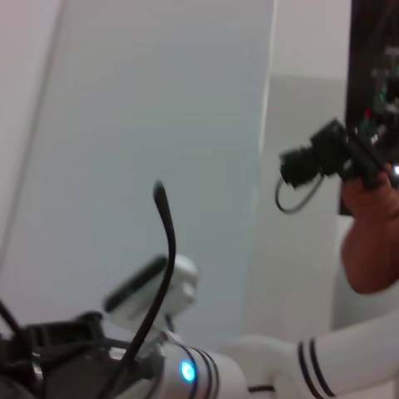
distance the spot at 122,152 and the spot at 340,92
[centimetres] 146.4 centimetres
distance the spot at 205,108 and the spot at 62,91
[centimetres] 24.5 centimetres
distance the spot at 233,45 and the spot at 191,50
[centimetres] 7.4 centimetres
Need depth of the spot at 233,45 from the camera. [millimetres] 895 millimetres
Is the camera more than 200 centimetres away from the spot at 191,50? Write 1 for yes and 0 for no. 0
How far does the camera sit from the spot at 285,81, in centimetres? 212.8 centimetres
